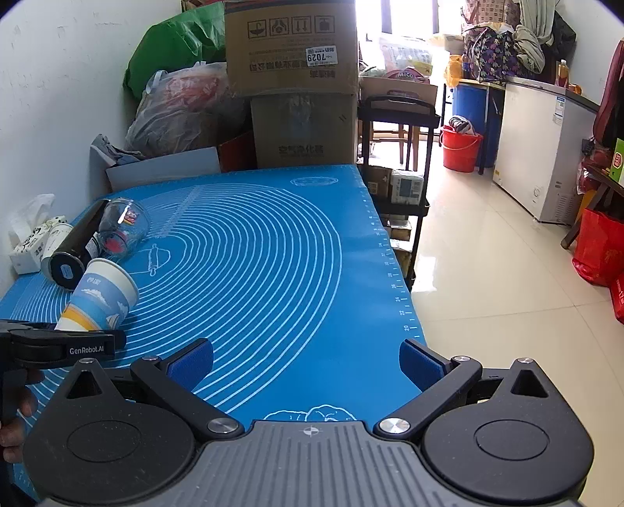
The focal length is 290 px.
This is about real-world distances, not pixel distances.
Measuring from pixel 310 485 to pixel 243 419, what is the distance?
6.78 inches

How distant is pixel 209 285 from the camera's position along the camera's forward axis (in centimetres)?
31.4

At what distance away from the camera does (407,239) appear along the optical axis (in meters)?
0.931

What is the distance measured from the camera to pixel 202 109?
0.607 metres

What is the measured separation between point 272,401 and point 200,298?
147 millimetres

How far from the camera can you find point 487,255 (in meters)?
1.124

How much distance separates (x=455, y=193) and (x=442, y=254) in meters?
0.739

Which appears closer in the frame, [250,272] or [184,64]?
[250,272]

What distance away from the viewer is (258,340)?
0.824ft

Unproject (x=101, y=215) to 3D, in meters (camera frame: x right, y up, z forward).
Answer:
(-0.348, 0.099, 0.387)

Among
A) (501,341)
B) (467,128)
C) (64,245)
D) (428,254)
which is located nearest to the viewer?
(64,245)

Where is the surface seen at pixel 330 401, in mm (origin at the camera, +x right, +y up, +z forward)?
(14, -94, 201)

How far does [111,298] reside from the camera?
227mm

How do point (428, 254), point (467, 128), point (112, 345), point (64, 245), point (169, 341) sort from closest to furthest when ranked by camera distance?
1. point (112, 345)
2. point (169, 341)
3. point (64, 245)
4. point (428, 254)
5. point (467, 128)

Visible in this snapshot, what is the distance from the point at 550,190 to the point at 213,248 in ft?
5.821

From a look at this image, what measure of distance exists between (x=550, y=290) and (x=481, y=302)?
40.2 cm

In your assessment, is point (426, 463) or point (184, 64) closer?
point (426, 463)

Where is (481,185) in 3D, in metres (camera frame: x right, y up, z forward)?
(1.225, 0.643, 1.770)

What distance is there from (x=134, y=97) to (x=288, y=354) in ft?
3.286

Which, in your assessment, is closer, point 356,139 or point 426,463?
point 426,463

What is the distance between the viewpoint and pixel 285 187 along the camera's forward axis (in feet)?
1.731

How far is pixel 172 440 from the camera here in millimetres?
49

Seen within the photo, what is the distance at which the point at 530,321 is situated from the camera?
0.813 meters
